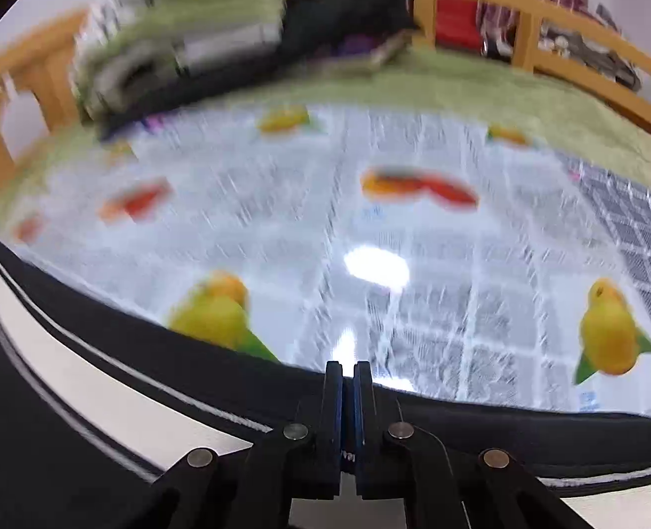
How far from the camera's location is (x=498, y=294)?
0.146 meters

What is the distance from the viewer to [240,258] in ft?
0.577

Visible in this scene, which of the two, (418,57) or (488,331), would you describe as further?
(418,57)

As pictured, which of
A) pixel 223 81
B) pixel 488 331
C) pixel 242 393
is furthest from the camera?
pixel 223 81

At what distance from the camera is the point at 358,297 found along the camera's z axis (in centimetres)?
15.3

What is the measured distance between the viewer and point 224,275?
16.9 cm

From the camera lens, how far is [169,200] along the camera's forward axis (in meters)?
0.223

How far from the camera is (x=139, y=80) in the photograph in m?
0.417

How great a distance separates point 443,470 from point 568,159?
1.185 ft

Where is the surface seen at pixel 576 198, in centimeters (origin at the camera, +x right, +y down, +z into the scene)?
(22.3, -6.6, 20.4)

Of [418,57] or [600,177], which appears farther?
[418,57]

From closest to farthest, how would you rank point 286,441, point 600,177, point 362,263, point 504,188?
point 286,441, point 362,263, point 504,188, point 600,177

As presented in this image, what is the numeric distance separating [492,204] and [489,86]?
1.409 ft

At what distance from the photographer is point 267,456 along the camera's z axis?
6.0cm

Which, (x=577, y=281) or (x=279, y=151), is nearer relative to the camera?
(x=577, y=281)

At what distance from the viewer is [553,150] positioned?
259mm

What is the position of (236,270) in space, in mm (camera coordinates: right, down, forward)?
(-51, 3, 171)

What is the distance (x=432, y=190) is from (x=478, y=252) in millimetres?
60

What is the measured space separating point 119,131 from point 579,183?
647mm

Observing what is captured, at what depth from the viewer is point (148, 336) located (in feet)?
0.437

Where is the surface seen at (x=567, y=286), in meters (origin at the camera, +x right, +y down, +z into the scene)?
(0.146, 0.010, 0.143)

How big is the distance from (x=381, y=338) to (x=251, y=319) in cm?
6.5

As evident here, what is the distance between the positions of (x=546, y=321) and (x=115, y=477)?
0.225 metres
